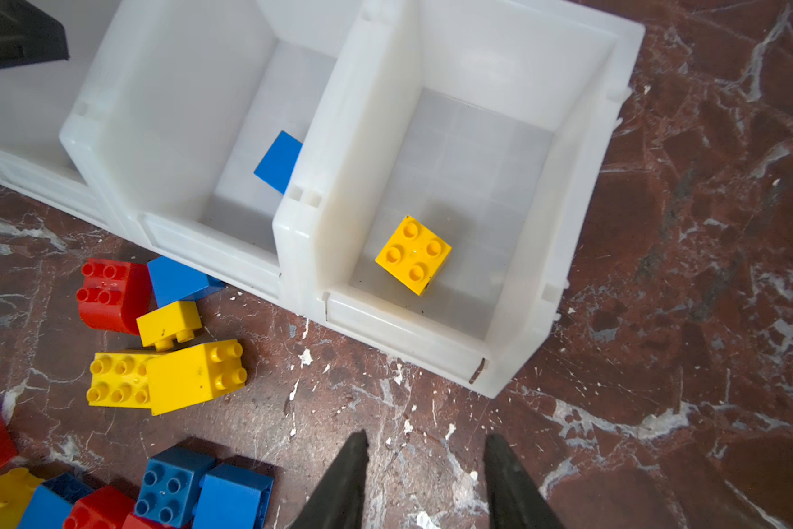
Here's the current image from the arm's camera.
Q1. Between the blue brick at [236, 489] and the red studded plastic brick at [112, 298], which has the smaller pixel column number, counting from the image's left edge: the red studded plastic brick at [112, 298] or the blue brick at [236, 489]?
A1. The red studded plastic brick.

Q2. When the studs-up yellow brick at [413, 256] and the blue brick at [236, 489] are slid together sideways, which edge of the blue brick at [236, 489] makes contact, left or right?
A2. Right.

Q3. If the robot visits the studs-up yellow brick at [413, 256] first and then the red studded plastic brick at [112, 298], which way does it travel between them, right or left?
A3. Left.

